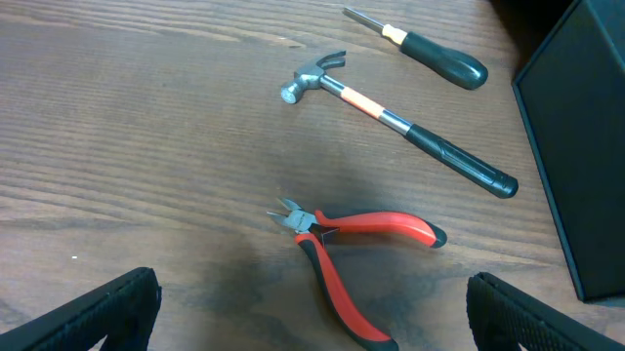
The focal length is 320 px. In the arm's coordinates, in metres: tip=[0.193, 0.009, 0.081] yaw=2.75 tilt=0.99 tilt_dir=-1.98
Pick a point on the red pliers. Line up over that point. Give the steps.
Red pliers: at (376, 222)
Spot straight below the gripper: (309, 322)
Gap right in the image ≈ 0.039 m
Gap up in the image ≈ 0.054 m
Image right, in the arm's axes = (cos(yaw), sin(yaw)) = (cos(2.75), sin(2.75)) = (-0.924, 0.382)
Image up, in the arm's axes = (-sin(yaw), cos(yaw)) = (-0.382, -0.924)
Move = gap right × image right + gap up × image up = 0.039 × (-0.924, 0.382) + 0.054 × (-0.382, -0.924) = (-0.057, -0.035) m
Goal = tip + move = (0.193, 0.009) + (-0.057, -0.035) = (0.136, -0.026) m
Distance to move = √((-0.057)² + (-0.035)²) = 0.067 m
Already lined up (within 0.02 m)? 0.067 ≥ 0.02, so no
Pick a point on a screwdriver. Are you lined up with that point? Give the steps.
Screwdriver: at (459, 67)
Spot straight below the gripper: (309, 322)
Gap right in the image ≈ 0.119 m
Gap up in the image ≈ 0.188 m
Image right, in the arm's axes = (cos(yaw), sin(yaw)) = (cos(2.75), sin(2.75)) = (-0.924, 0.382)
Image up, in the arm's axes = (-sin(yaw), cos(yaw)) = (-0.382, -0.924)
Move = gap right × image right + gap up × image up = 0.119 × (-0.924, 0.382) + 0.188 × (-0.382, -0.924) = (-0.182, -0.128) m
Goal = tip + move = (0.193, 0.009) + (-0.182, -0.128) = (0.011, -0.119) m
Distance to move = √((-0.182)² + (-0.128)²) = 0.223 m
Lined up (within 0.02 m)? 0.223 ≥ 0.02, so no
